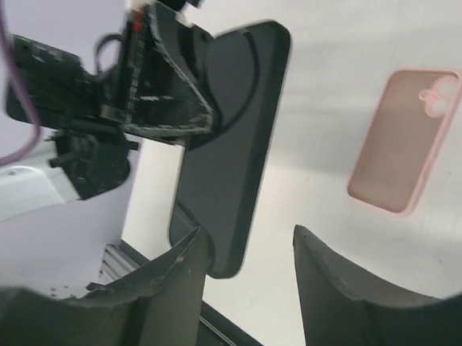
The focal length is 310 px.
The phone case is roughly 7.6 cm across.
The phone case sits 31.9 cm from the camera.
